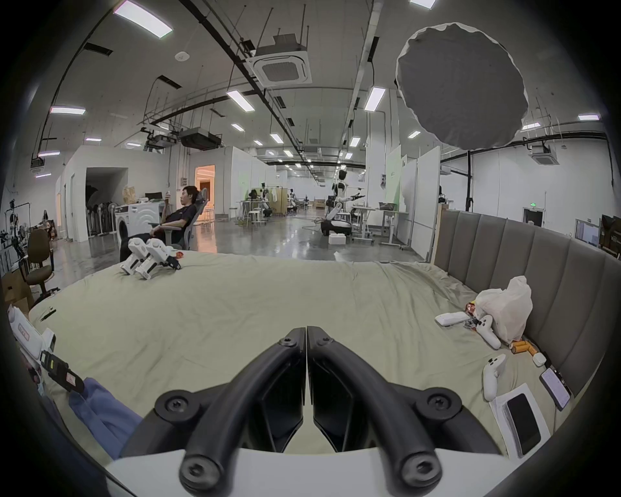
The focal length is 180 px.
### Under 1 m from the camera, the surface at (433, 219)?
nope

### From the viewpoint of this shot, is the surface at (293, 87) under 2.9 m away?
nope

### Which is the more faraway one, the surface at (361, 161) or the surface at (231, 288)? Reply in plain English.
The surface at (361, 161) is farther.

### How far away does the surface at (299, 179) sit from the point where this was shot? Reply in plain English.
Approximately 7.00 m.

### Can you tell how far the surface at (248, 141) is from the camera? Reply in plain English.
It's 6.65 m away.

### how far is it the surface at (248, 141) to the surface at (299, 179)
Reply in plain English.
Close to 2.80 m.

### What is the distance between the camera and the surface at (244, 193)? Reply in plain English.
Roughly 6.85 m.

